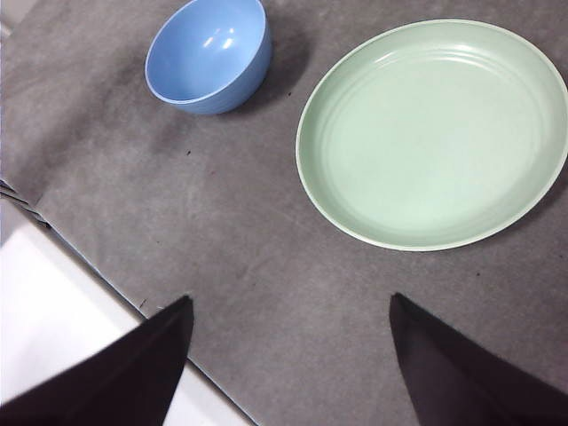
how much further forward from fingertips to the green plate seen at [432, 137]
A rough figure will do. 0.22 meters in the pointing direction.
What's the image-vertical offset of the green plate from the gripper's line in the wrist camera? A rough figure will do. Around 0.01 meters up, I think.
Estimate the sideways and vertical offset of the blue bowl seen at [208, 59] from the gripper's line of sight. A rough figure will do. Just 0.09 meters to the left and 0.07 meters up.
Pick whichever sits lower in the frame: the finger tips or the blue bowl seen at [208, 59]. The finger tips are lower in the frame.
